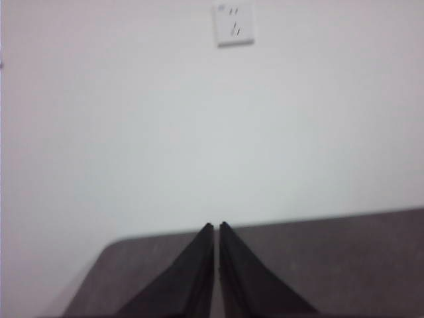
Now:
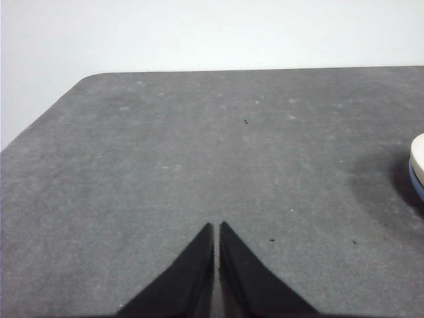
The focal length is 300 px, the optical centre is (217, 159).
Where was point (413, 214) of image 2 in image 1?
out of view
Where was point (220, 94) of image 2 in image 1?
hidden
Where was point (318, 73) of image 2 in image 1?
[312, 228]
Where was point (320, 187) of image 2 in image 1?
out of view
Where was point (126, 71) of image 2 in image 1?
[141, 237]
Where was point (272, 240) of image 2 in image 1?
out of view
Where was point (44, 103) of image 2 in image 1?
[65, 272]
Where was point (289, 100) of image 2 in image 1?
[288, 268]
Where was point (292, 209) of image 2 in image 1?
out of view
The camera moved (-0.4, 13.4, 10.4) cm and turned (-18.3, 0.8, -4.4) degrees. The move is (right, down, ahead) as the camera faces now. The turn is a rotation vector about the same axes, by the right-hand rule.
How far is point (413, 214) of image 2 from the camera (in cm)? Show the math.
In image 1: out of view, so can't triangulate
Depth ≈ 29.7 cm
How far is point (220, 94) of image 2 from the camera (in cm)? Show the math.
In image 1: hidden, so can't triangulate
Depth ≈ 57.6 cm
